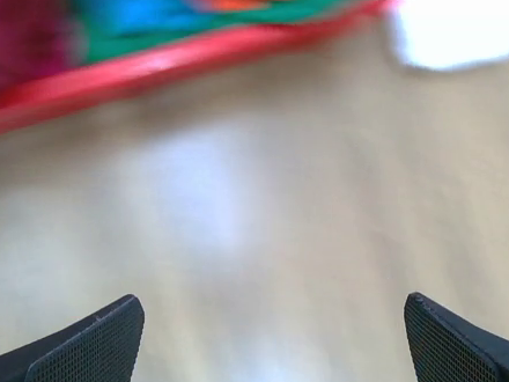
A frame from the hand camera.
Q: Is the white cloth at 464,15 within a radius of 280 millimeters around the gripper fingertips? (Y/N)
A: N
